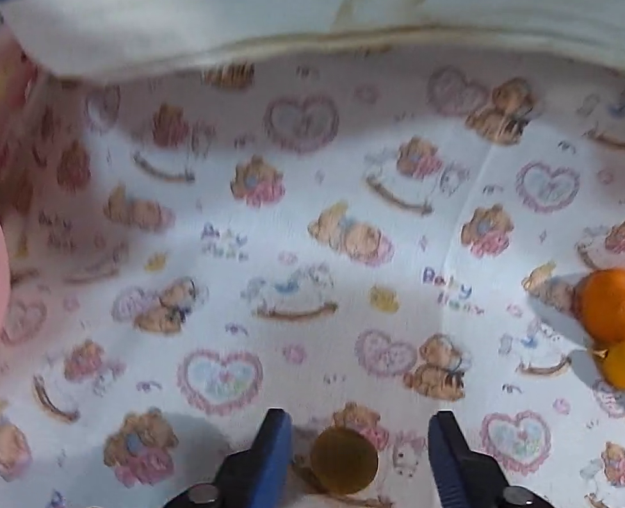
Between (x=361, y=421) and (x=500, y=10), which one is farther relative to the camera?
(x=361, y=421)

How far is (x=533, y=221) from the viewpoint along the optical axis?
0.650 ft

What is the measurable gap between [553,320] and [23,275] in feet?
1.105

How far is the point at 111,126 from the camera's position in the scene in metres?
0.207

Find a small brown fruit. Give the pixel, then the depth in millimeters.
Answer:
[344, 460], 114 millimeters

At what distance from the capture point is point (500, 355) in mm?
176

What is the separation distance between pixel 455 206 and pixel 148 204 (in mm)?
178

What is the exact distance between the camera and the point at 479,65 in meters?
0.153

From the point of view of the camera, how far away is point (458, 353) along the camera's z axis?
0.575 feet

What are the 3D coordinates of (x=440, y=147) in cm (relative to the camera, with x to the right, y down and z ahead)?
(6.2, -5.5, 18.6)

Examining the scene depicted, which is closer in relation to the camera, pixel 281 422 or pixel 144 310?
pixel 281 422

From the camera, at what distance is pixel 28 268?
0.720ft

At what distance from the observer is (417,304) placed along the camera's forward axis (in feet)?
0.651

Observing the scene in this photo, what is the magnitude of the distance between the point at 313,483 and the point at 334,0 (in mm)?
166

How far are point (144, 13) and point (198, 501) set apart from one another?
0.143 metres

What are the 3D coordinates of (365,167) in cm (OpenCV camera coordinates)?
(2.7, -4.6, 20.2)

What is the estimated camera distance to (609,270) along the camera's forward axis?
0.606 ft

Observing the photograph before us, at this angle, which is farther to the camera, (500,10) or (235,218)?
(235,218)
